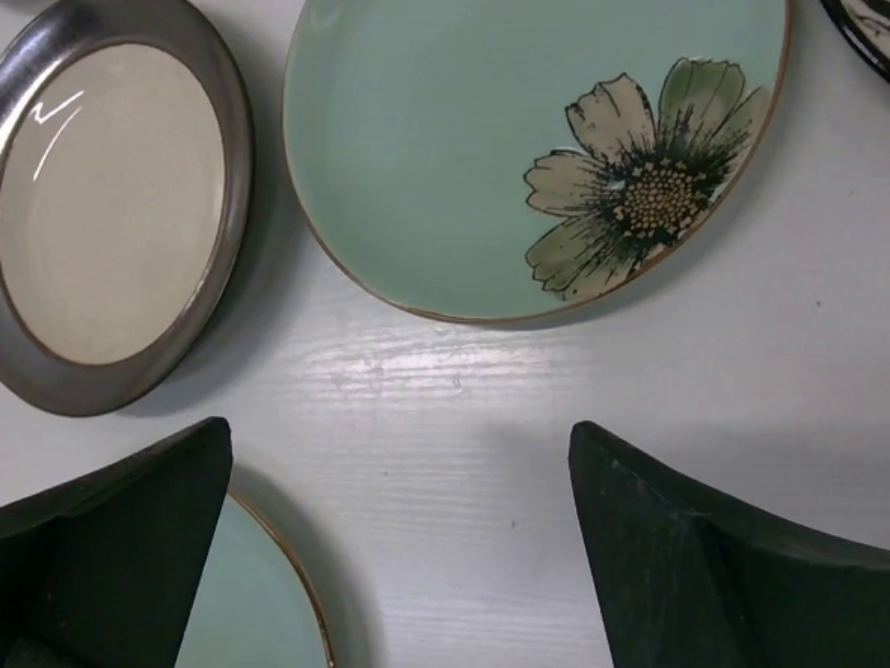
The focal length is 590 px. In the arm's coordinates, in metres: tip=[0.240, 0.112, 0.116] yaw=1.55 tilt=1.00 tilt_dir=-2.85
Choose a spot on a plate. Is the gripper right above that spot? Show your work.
Plate: pixel (500, 159)
Spot straight below the gripper: (515, 419)
Error right in the picture ≈ -0.004 m
Error up in the picture ≈ 0.106 m
Picture right, in the arm's axes = (cos(yaw), sin(yaw)) = (cos(1.55), sin(1.55)) = (0.021, 1.000)
Picture up, in the arm's axes = (-sin(yaw), cos(yaw)) = (-1.000, 0.021)
Move = error right × picture right + error up × picture up = -0.004 × (0.021, 1.000) + 0.106 × (-1.000, 0.021) = (-0.106, -0.002) m
New position = tip + move = (0.240, 0.112) + (-0.106, -0.002) = (0.134, 0.110) m
Length of the move = √((-0.106)² + (-0.002)²) = 0.106 m
Lined up (within 0.02 m)? 0.106 ≥ 0.02, so no
